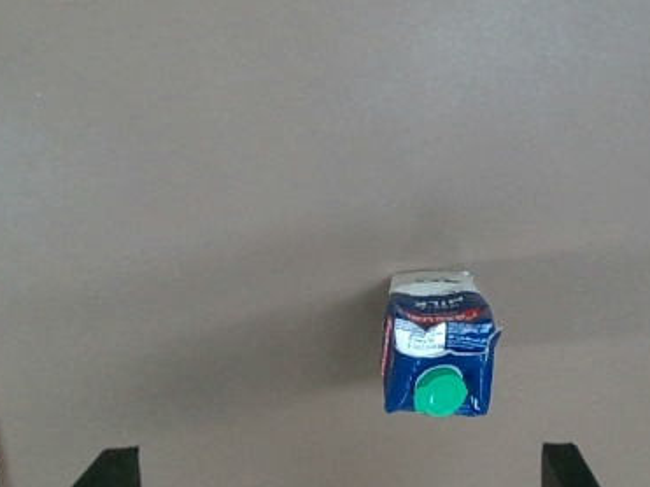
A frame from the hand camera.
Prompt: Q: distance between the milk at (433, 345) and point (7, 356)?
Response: around 46.7 centimeters

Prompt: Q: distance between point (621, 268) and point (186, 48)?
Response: around 44.3 centimeters

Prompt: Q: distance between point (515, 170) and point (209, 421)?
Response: around 38.0 centimeters

